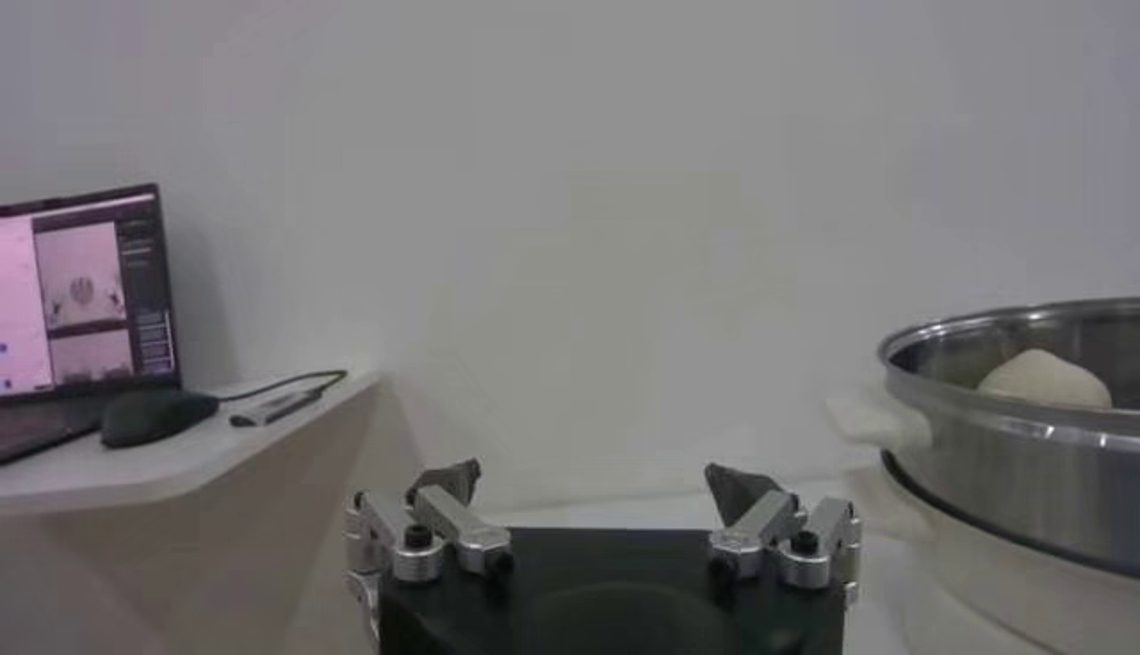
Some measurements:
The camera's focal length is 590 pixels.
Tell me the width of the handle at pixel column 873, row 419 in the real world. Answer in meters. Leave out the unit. 0.063
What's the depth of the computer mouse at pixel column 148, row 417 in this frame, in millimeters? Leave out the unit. 522
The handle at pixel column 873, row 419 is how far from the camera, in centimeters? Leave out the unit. 35.2
